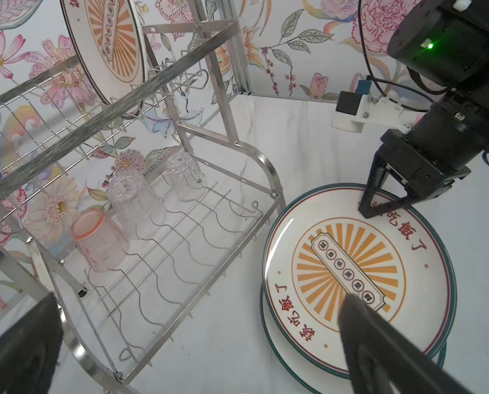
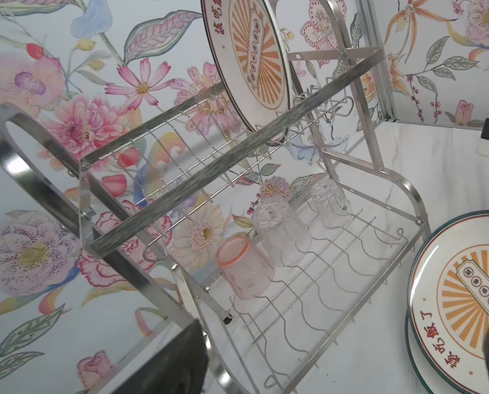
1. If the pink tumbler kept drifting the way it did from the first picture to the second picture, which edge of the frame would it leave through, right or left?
right
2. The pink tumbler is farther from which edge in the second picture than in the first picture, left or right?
left
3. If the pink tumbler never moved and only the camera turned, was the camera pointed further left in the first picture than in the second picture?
no
